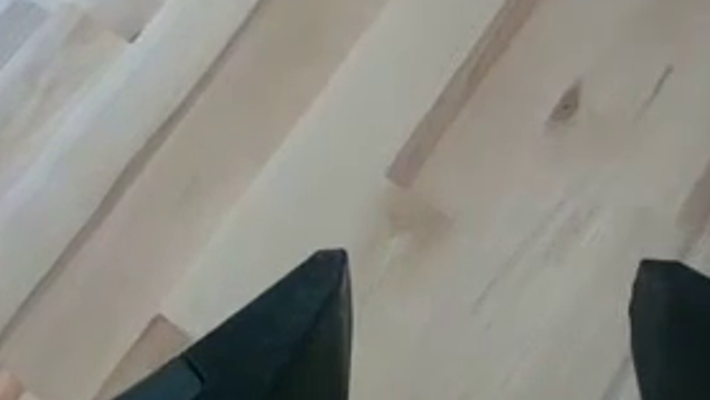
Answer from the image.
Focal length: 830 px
What distance is pixel (x=652, y=189) from the camera at in m? 0.345 meters.
If I'm looking through this camera, how far away is pixel (x=19, y=92) in m? 0.403 meters.
What is the distance between the camera and pixel (x=561, y=256) in m? 0.343 meters.
Pixel (x=436, y=126) is how far from pixel (x=19, y=92) in m? 0.201 meters.
How far is pixel (x=652, y=189) from pixel (x=314, y=327) in m? 0.294 meters.
